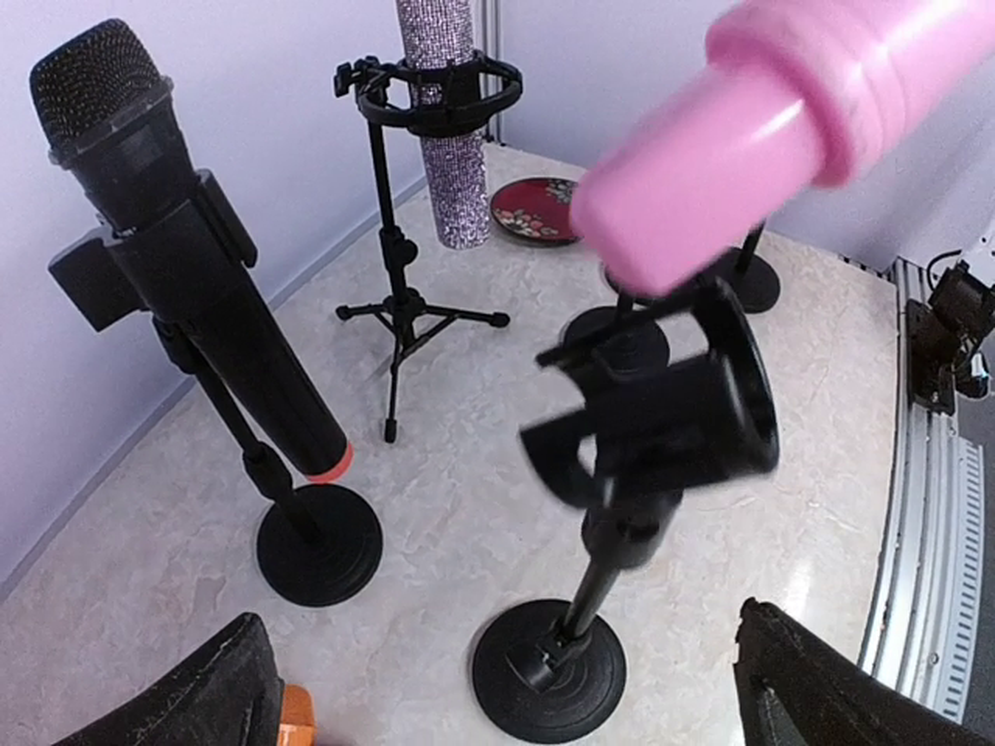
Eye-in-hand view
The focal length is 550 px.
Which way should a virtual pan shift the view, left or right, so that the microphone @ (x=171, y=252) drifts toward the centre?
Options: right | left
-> left
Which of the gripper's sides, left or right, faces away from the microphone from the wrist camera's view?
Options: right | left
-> right
